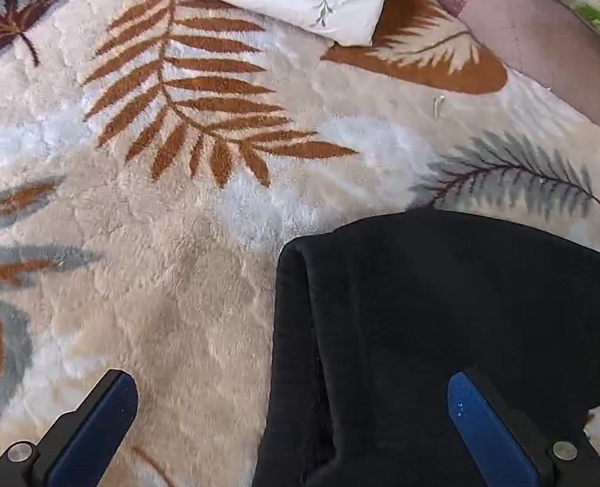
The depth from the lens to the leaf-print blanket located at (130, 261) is 16.3 centimetres.
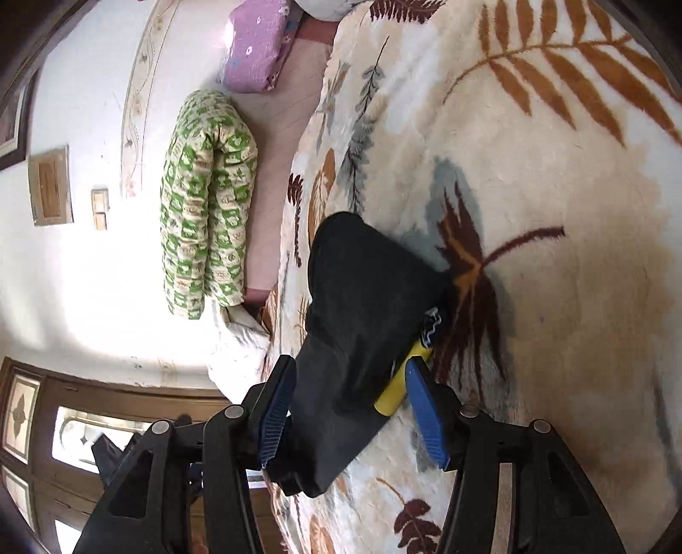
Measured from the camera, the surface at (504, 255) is 9.1 centimetres away.
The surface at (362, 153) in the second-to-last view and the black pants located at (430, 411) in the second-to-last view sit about 14.6 centimetres from each other.
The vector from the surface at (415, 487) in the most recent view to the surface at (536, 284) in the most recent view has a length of 13.4 centimetres.
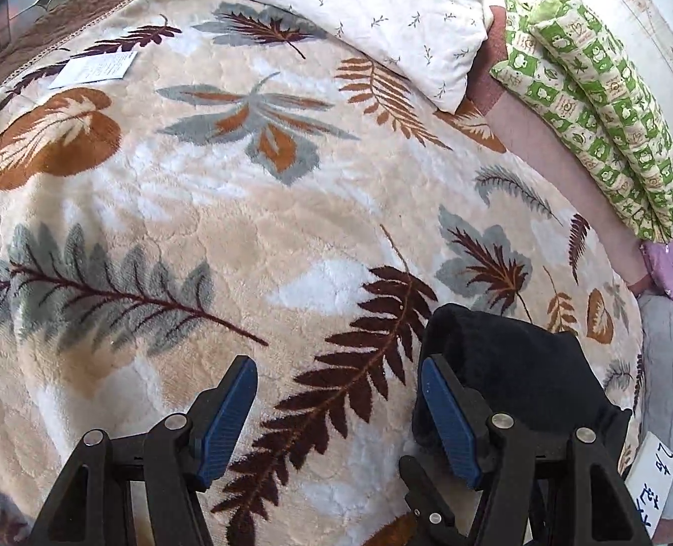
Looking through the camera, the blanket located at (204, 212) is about 16.7 centimetres away.
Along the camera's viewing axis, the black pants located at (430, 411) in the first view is 16.8 centimetres out.
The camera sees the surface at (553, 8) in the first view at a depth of 20.5 centimetres.
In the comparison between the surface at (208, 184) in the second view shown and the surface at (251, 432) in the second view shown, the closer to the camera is the surface at (251, 432) in the second view shown.
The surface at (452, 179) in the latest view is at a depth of 30.8 centimetres.
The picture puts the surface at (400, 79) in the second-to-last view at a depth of 15.6 centimetres.
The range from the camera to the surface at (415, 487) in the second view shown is 12.4 centimetres.
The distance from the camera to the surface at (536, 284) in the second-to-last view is 7.6 centimetres.
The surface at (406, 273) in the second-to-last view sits 12.6 centimetres from the camera.
